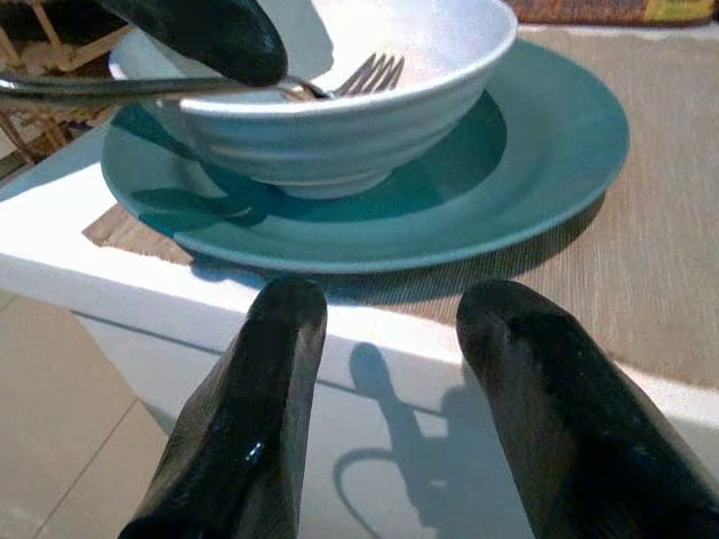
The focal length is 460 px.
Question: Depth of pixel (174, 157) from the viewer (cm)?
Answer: Around 21.7 cm.

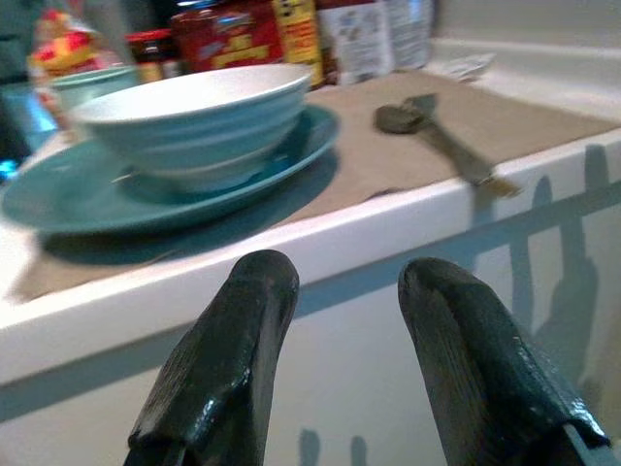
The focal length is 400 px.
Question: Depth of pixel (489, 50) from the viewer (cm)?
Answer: Around 47.0 cm.

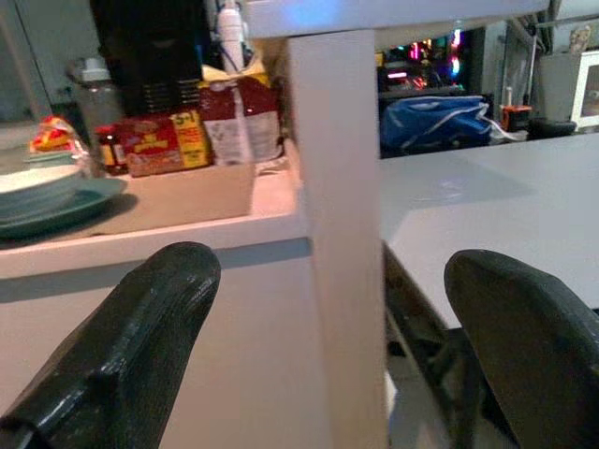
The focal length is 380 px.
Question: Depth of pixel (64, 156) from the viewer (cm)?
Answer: Around 68.6 cm.

